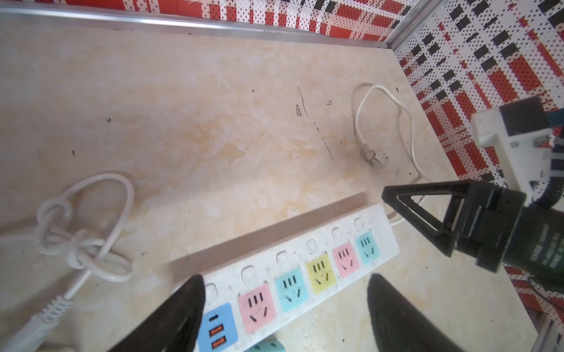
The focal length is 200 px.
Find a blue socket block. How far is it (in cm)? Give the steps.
Position in the image: (290, 284)
Edges: (278, 294), (305, 285)
Span in the image = √((305 − 278)² + (294 − 285)²) = 28 px
Real span ≈ 3.3 cm
Distance from the camera = focal length × real span ÷ span in the image = 200 × 3.3 ÷ 28 = 23.6 cm
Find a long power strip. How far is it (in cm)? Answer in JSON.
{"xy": [265, 289], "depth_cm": 21.3}
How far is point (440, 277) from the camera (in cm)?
36.2
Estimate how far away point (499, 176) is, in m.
0.477
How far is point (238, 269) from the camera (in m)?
0.209
